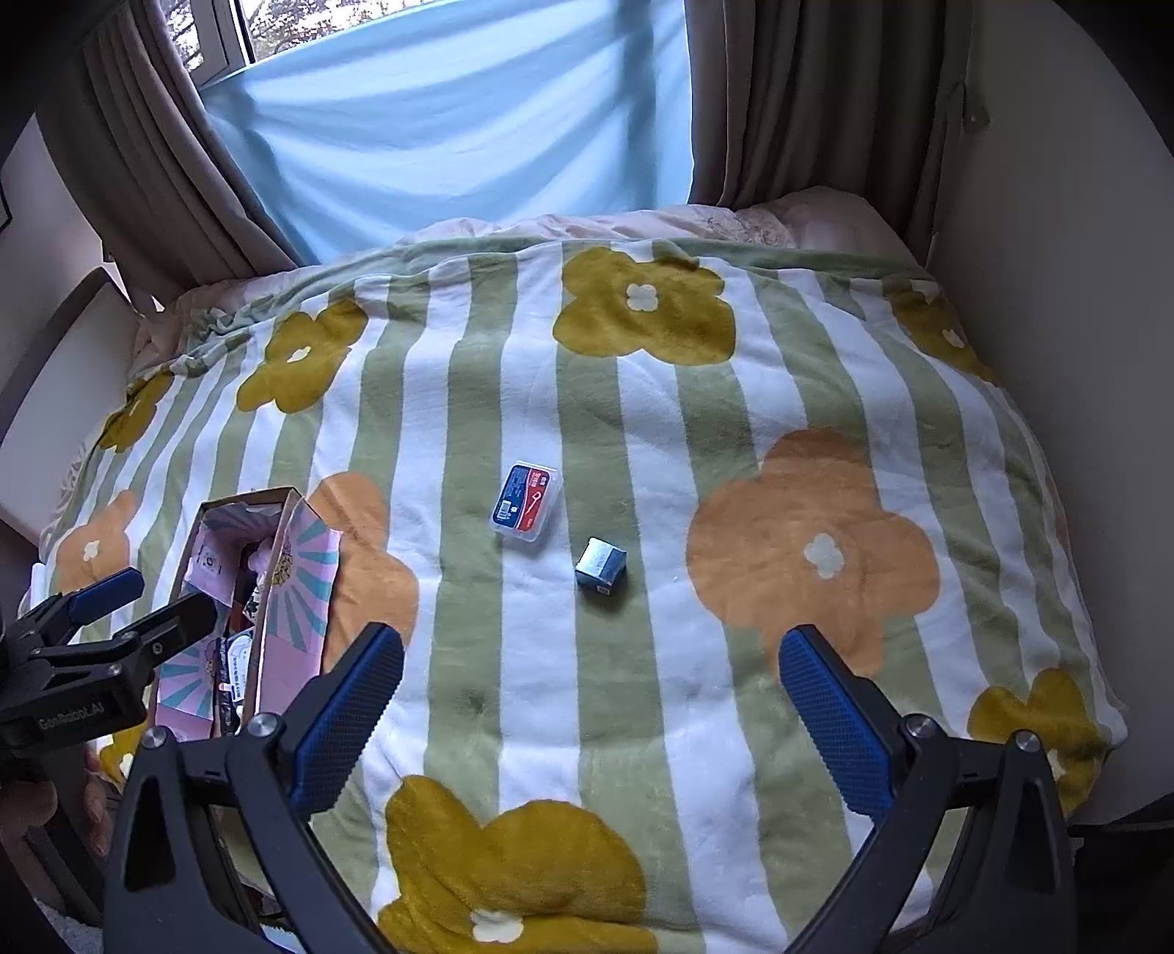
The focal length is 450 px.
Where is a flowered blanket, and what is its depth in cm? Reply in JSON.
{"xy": [734, 412], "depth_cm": 46.6}
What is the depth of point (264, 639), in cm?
31.0
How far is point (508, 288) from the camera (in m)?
0.628
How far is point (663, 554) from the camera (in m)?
0.441
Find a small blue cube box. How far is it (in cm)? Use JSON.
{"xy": [600, 566], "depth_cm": 41.2}
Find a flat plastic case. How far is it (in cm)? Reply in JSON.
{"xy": [525, 501], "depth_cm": 45.1}
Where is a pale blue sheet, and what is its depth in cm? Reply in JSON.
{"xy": [470, 125], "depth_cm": 71.3}
